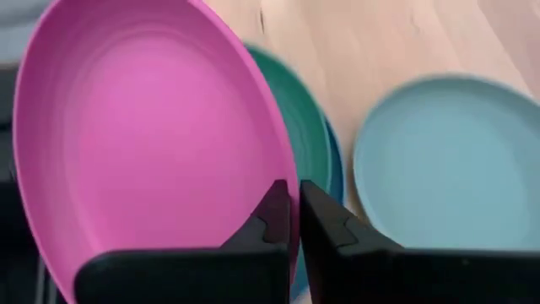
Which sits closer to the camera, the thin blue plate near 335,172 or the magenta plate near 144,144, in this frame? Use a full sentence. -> Comparing the thin blue plate near 335,172 and the magenta plate near 144,144, the smaller distance from the camera belongs to the magenta plate.
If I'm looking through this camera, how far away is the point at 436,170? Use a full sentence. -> The z-distance from the camera to the point at 436,170 is 24.5 cm.
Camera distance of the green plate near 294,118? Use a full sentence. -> The green plate near 294,118 sits 24.6 cm from the camera.
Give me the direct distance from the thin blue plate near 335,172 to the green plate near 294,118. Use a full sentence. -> The thin blue plate near 335,172 and the green plate near 294,118 are 6.0 cm apart.
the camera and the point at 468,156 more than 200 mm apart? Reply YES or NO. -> YES
